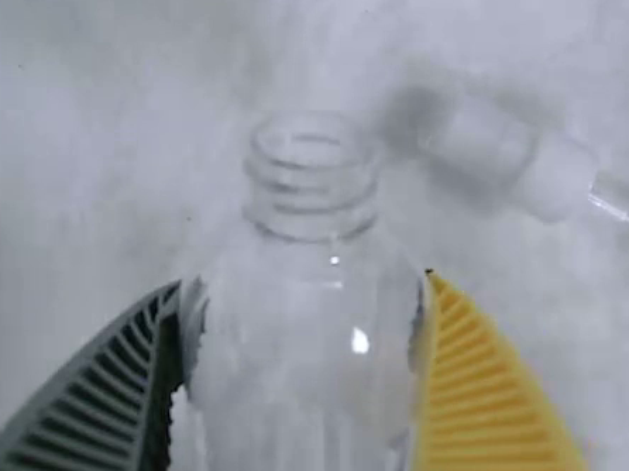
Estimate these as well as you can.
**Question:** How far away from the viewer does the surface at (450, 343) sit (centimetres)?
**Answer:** I'd say 11.1 cm.

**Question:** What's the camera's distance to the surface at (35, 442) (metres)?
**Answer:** 0.086 m from the camera.

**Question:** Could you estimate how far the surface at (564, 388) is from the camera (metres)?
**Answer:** Roughly 0.203 m from the viewpoint.

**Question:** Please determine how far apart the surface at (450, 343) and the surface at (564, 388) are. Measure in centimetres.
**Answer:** ~11.0 cm

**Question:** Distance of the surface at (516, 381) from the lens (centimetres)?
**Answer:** Estimated at 10.1 cm.

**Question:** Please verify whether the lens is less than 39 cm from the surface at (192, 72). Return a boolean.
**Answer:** true

